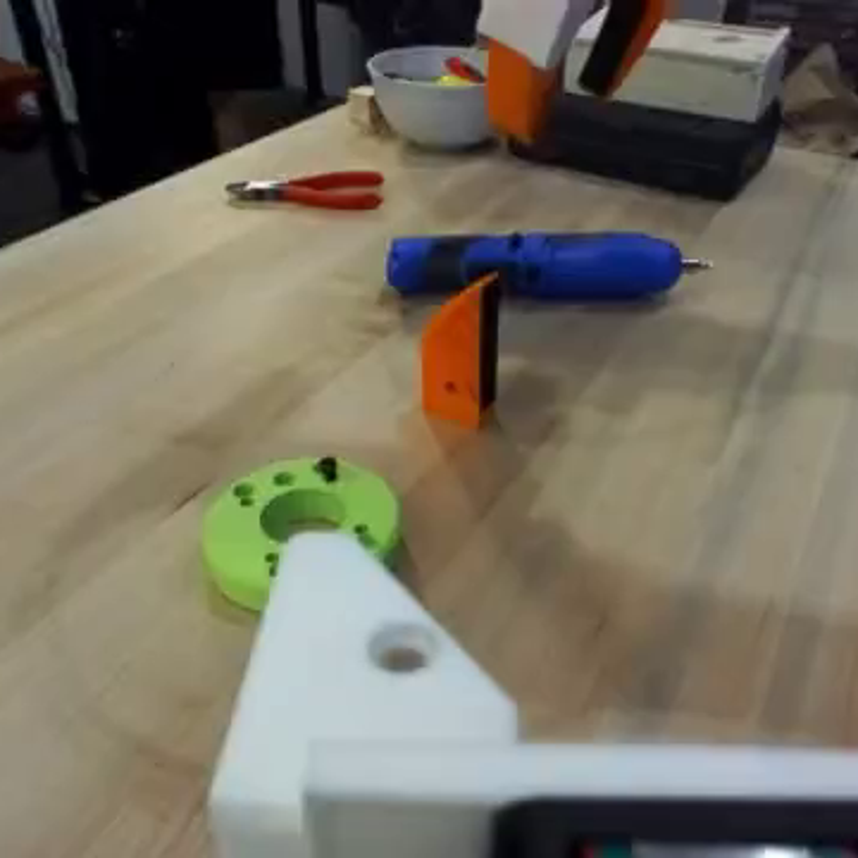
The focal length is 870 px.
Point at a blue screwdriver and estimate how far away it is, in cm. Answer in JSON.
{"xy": [561, 265], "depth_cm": 59.0}
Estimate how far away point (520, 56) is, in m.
0.351
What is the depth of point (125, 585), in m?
0.382
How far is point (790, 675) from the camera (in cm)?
35.9
